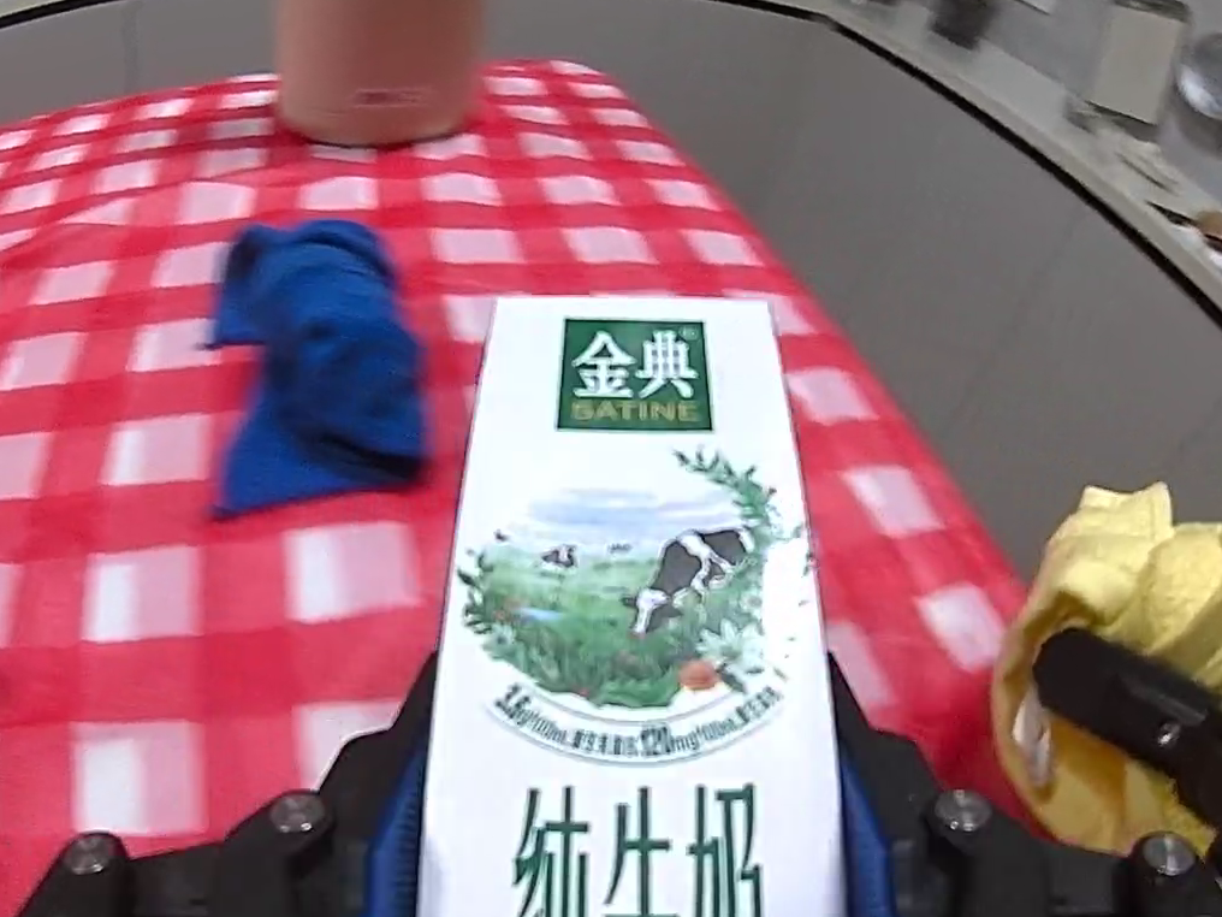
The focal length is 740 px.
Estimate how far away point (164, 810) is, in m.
0.14
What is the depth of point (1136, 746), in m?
0.10
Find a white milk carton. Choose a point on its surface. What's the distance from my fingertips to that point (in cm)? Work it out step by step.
Where the fingertips would meet: at (622, 673), depth ≈ 13.1 cm
White milk carton: at (630, 849), depth ≈ 8.2 cm
Forward = object depth - fingertip depth = 8.2 - 13.1 = -4.9 cm
Right of the fingertips ≈ 0.1 cm
Down from the fingertips ≈ 1.0 cm
Total distance = sqrt(forward^2 + right^2 + down^2) = sqrt((-4.9)^2 + 0.1^2 + 1.0^2) = 5.0 cm
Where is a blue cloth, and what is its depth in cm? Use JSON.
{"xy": [336, 419], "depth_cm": 21.0}
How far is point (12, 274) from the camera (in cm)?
24.6
